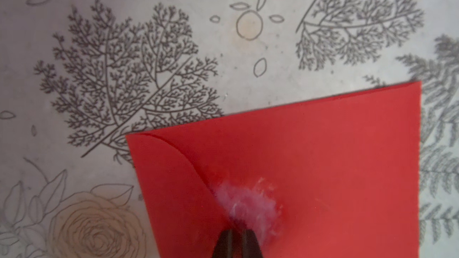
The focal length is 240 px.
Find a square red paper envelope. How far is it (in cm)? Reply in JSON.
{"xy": [311, 168], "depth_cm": 9.0}
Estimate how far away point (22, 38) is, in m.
0.075
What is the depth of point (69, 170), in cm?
8.5
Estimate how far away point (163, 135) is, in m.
0.084
